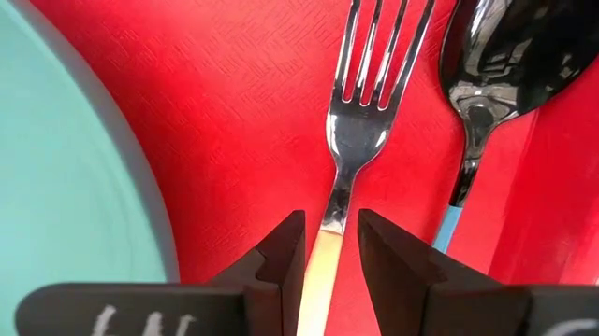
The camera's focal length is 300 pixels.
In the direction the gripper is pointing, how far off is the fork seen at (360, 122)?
0.005 meters
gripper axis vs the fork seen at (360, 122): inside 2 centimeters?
No
